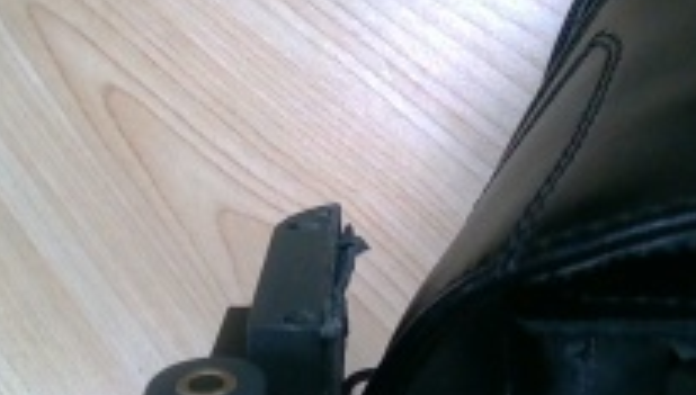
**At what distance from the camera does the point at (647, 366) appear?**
73 mm

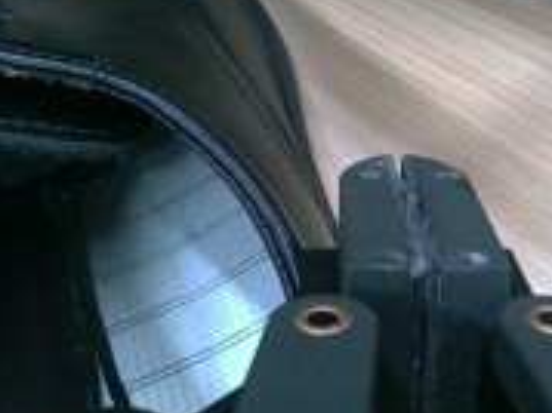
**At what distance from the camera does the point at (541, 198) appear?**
169 mm

